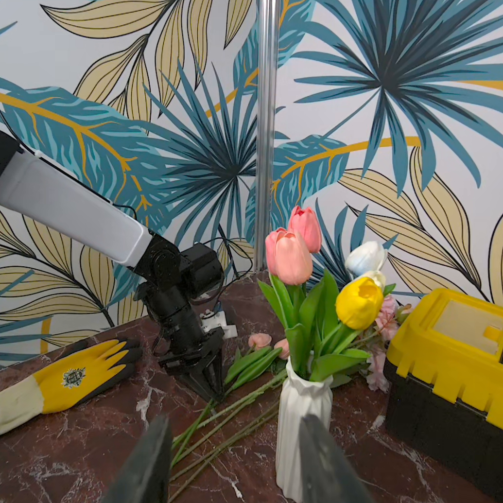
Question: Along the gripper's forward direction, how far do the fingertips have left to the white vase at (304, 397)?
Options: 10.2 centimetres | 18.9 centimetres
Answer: 18.9 centimetres

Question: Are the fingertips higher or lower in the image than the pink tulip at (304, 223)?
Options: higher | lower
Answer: lower

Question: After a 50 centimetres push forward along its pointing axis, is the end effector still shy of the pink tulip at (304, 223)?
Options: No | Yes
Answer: No

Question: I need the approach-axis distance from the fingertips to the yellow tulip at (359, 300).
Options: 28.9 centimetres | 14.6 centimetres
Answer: 14.6 centimetres

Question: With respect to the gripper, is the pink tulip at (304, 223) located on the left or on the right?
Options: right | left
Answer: right

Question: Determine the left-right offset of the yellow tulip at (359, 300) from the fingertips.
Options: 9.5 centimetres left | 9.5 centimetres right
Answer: 9.5 centimetres right

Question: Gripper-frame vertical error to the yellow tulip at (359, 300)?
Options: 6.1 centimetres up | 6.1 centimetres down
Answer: 6.1 centimetres down

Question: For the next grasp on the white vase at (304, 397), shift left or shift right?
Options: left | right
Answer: right

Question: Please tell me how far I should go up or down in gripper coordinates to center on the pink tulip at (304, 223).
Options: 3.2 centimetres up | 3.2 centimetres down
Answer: 3.2 centimetres down

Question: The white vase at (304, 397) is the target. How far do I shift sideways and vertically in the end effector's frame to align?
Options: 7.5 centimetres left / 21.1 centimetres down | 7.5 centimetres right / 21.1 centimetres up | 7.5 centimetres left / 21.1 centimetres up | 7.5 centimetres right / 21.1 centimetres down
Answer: 7.5 centimetres right / 21.1 centimetres down

